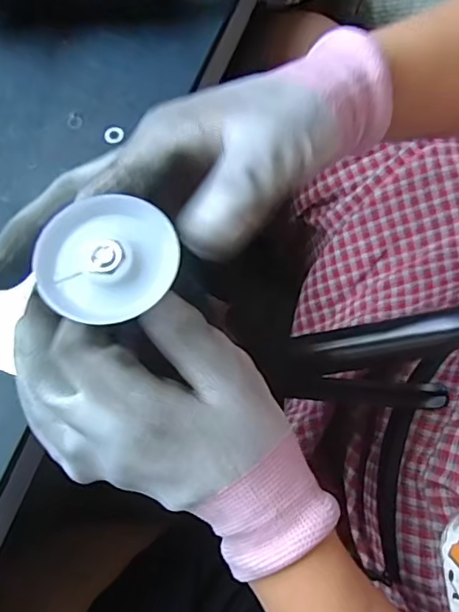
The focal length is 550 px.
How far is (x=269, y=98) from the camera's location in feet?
0.724

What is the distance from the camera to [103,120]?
0.365 metres

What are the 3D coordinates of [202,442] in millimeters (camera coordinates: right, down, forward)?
(-10, 55, 209)

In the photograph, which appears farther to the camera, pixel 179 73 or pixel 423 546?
pixel 179 73

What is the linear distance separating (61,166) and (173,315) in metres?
0.176

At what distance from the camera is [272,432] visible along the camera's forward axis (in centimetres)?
22.4

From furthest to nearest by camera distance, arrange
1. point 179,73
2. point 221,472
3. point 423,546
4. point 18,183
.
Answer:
1. point 179,73
2. point 18,183
3. point 423,546
4. point 221,472

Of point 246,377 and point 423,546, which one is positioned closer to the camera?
point 246,377

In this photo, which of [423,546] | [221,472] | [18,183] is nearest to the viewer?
[221,472]

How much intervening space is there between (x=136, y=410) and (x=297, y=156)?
112 millimetres

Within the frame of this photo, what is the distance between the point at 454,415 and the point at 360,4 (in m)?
0.408

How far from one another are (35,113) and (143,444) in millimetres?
255

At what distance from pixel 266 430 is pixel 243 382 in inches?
0.87

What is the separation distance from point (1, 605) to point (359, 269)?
0.356 m

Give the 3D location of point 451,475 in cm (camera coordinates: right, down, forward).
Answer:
(12.3, 9.5, 29.4)

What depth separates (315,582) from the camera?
22.4cm

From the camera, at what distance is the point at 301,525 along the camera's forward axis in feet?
0.732

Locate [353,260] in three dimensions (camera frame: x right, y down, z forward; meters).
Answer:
(0.099, -0.033, 0.444)

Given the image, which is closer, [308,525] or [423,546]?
[308,525]

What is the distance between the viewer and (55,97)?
14.62 inches

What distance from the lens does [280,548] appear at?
0.219 meters

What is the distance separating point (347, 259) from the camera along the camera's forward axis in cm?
44.6

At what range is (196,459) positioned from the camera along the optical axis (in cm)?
21.0
